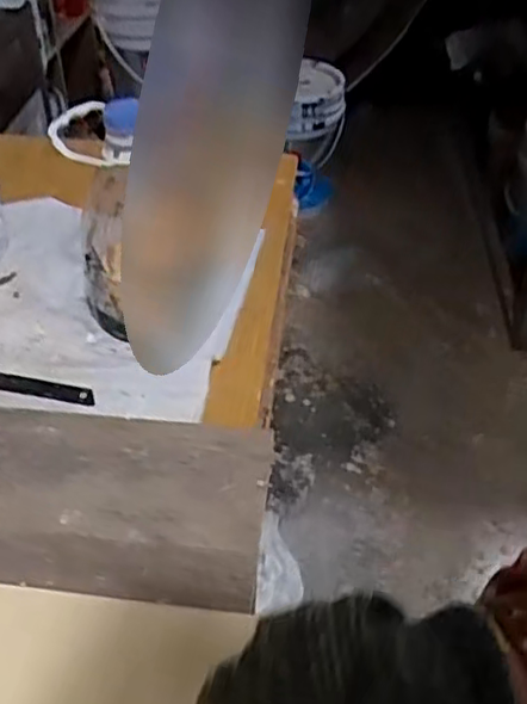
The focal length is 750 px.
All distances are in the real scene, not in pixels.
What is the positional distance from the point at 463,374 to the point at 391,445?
31.0 centimetres

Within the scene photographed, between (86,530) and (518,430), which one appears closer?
(86,530)

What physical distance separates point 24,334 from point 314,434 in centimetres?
110.1

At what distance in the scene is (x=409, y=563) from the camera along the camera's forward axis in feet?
4.460

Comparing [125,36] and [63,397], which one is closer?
[63,397]

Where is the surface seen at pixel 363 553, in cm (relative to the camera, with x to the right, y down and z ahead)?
(18.8, 38.0, 138.9)

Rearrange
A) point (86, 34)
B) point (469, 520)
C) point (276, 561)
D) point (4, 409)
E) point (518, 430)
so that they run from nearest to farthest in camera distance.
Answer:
point (4, 409) < point (276, 561) < point (469, 520) < point (518, 430) < point (86, 34)

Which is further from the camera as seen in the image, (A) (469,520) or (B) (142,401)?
(A) (469,520)

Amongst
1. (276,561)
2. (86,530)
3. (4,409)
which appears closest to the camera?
(86,530)

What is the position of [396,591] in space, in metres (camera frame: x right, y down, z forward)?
(0.239, 0.429, 1.312)

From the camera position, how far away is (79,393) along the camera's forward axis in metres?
0.545

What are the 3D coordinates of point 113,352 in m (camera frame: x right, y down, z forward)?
(-0.115, 0.001, 0.578)

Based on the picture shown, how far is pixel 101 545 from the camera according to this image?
43.2cm

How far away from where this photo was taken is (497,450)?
1654 mm

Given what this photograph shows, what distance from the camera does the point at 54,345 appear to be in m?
0.579

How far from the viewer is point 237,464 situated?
48.4 cm

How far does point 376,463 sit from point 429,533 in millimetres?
205

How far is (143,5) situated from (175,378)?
1.170 m

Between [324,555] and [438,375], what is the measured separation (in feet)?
1.965

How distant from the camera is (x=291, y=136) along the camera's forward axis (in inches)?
82.98

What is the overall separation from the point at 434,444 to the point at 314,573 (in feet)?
1.570

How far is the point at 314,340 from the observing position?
5.973ft

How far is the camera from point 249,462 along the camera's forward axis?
1.595ft
